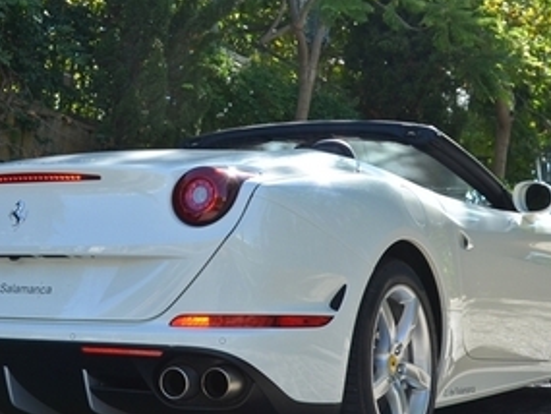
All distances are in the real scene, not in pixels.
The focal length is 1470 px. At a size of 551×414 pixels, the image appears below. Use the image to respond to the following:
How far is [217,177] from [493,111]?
22082 mm

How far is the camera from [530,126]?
27410 millimetres

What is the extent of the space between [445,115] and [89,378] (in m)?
20.9

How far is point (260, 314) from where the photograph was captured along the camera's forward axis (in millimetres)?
4990

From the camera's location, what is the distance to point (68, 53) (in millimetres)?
13953

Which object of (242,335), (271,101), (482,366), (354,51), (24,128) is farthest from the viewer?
(354,51)

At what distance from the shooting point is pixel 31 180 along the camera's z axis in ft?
17.7

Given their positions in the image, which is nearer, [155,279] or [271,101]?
[155,279]

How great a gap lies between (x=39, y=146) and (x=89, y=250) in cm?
829

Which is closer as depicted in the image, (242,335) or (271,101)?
(242,335)

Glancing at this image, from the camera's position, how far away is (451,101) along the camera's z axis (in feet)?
84.2

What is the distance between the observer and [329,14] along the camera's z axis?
19025 mm

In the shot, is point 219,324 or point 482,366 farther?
point 482,366

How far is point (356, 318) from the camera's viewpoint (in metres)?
5.29

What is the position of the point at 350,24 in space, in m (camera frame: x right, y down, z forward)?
(1.35, -3.27, 26.19)

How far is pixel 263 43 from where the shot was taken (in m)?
22.4

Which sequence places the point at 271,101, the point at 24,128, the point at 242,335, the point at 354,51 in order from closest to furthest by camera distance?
the point at 242,335 → the point at 24,128 → the point at 271,101 → the point at 354,51

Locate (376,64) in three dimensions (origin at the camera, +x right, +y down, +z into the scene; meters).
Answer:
(1.78, -2.52, 25.91)

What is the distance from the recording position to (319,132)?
6.68 metres

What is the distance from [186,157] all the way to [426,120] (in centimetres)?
2013

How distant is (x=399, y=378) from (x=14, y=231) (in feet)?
5.06

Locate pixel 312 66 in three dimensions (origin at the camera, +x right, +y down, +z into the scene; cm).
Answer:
(51, -195, 2035)

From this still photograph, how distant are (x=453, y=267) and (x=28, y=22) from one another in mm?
7963
